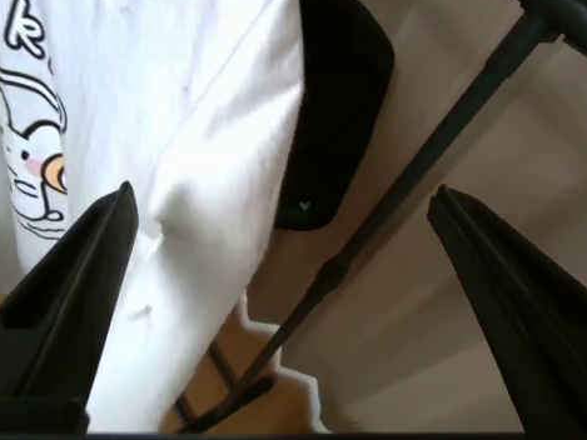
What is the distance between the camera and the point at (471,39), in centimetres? approx. 57.2 centimetres
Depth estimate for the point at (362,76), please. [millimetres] approx. 651 millimetres
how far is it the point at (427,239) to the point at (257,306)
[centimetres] approx. 82.9 centimetres
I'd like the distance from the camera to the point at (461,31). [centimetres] approx. 57.7 centimetres
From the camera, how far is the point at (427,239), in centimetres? approx. 73.6 centimetres
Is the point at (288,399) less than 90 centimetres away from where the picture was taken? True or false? false
